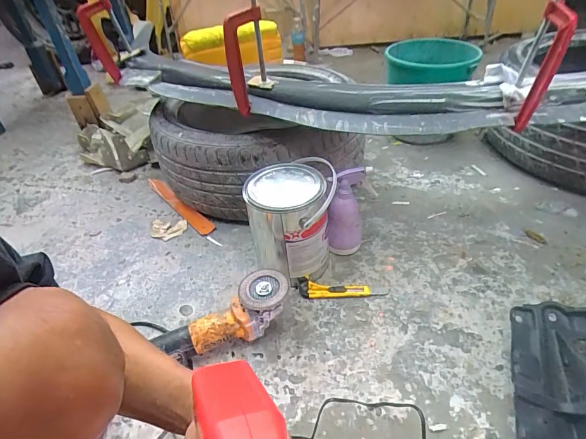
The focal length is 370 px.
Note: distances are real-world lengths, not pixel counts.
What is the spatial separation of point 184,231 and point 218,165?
216 mm

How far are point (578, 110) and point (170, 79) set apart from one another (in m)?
0.86

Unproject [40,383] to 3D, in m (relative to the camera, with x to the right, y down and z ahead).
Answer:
(-0.144, 0.093, 0.211)

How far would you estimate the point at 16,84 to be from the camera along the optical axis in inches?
83.86

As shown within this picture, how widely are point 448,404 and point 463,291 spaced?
0.809 ft

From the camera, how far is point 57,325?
226mm

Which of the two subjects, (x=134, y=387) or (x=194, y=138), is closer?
(x=134, y=387)

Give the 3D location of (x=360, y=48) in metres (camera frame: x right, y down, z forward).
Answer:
(0.387, -0.977, 2.116)

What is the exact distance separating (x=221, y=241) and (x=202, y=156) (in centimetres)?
21.5

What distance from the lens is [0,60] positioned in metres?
2.17

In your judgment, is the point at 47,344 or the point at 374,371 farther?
the point at 374,371

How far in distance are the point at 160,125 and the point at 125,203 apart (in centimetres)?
29.5

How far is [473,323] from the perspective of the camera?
689 millimetres

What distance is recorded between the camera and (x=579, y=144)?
2.951 feet

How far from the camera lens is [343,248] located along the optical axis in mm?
837

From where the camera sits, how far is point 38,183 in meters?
1.19

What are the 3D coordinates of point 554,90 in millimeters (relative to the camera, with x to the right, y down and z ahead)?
(481, -238, 684)

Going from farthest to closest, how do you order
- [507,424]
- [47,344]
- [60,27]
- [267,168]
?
1. [60,27]
2. [267,168]
3. [507,424]
4. [47,344]

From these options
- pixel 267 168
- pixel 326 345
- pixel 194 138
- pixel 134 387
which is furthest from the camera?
pixel 194 138

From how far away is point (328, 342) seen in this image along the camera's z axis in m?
0.69

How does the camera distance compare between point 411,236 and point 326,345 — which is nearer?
point 326,345

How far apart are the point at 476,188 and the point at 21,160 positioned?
1.51m

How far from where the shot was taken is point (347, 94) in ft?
2.42
